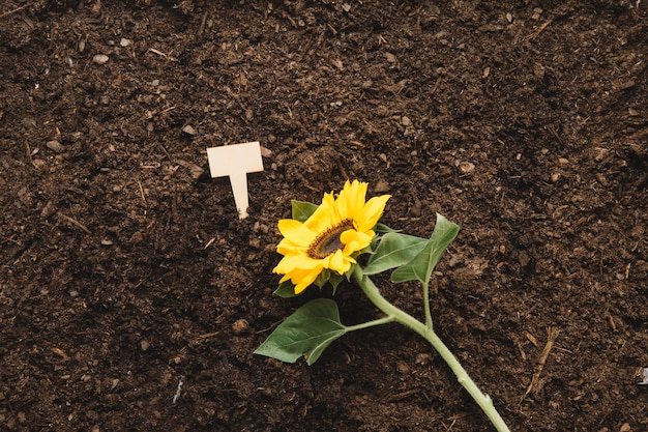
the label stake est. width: 5.8 centimetres.
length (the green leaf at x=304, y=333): 10.0 centimetres.
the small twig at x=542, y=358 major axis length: 9.0 centimetres.
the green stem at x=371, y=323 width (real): 0.6 centimetres.
